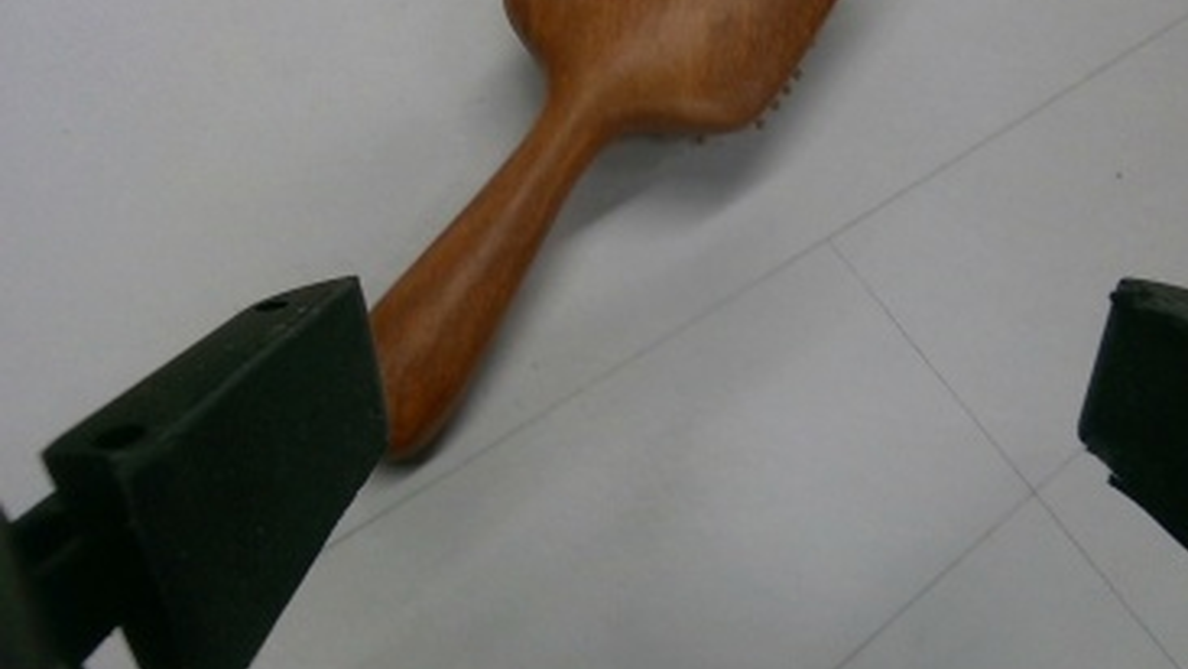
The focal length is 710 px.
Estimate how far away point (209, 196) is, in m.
0.19
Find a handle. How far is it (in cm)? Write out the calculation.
Location: (436, 316)
Opposite edges: (428, 251), (510, 297)
Size in pixels = sqrt((510 - 428)^2 + (297 - 251)^2) = 94 px
Actual size ≈ 2.2 cm
Distance = focal length * actual size / size in pixels = 710 * 2.2 / 94 = 16.6 cm
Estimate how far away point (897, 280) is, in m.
0.21
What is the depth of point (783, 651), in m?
0.17
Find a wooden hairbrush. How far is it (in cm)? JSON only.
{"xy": [667, 53], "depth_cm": 17.9}
